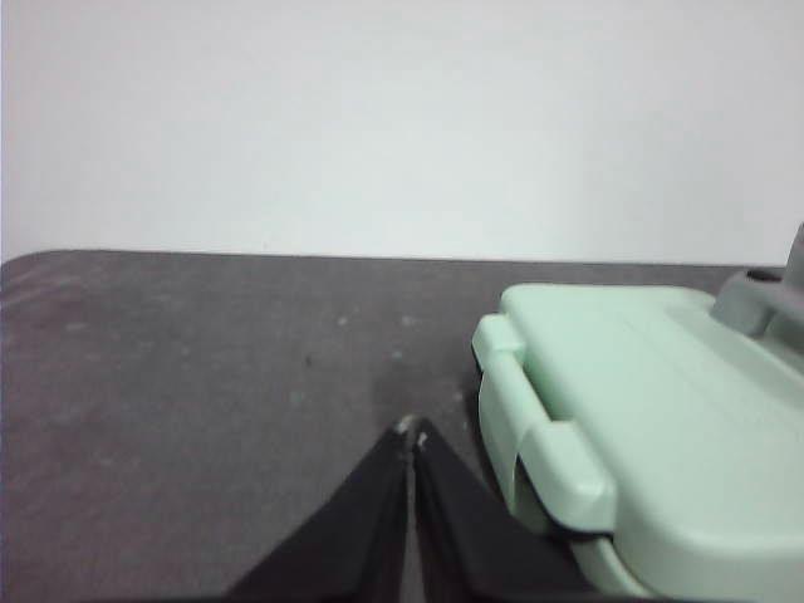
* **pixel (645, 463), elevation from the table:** 3.4 inches
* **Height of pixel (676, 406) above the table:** 3.4 inches
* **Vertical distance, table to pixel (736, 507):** 3.4 inches
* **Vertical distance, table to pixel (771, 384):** 3.5 inches
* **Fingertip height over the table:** 6.3 inches
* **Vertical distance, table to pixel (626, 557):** 2.3 inches
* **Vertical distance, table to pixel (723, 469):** 3.4 inches
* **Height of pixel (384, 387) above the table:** 0.0 inches
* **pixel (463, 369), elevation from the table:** 0.0 inches
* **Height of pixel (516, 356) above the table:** 2.8 inches
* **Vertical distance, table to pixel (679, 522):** 3.3 inches
